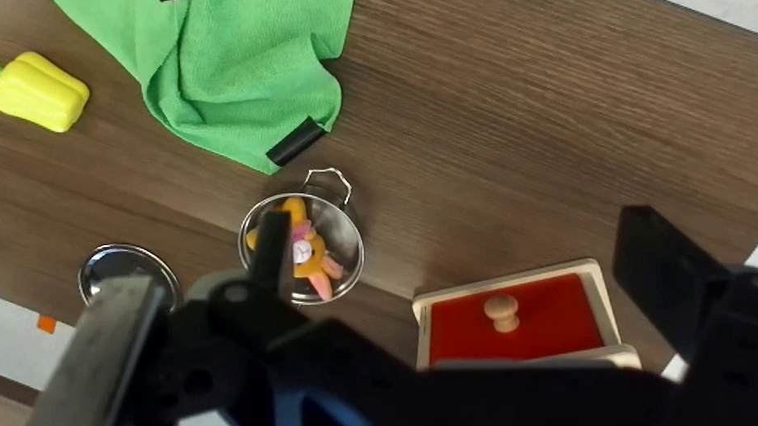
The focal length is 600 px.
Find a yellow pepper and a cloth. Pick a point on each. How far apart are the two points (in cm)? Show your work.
Yellow pepper: pixel (40, 93), depth ≈ 46.1 cm
Cloth: pixel (242, 17), depth ≈ 43.6 cm
Difference in the image plane ≈ 16.9 cm
Depth difference = 46.1 - 43.6 = 2.5 cm
Total distance = √(difference in the image plane² + depth difference²) = √(16.9² + 2.5²) = 17.1 cm
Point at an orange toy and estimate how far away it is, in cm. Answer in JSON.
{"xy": [316, 261], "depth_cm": 48.1}
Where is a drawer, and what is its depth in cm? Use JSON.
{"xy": [540, 327], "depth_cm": 40.8}
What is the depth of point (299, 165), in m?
0.476
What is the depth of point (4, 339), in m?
1.663
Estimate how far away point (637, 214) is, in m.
0.152
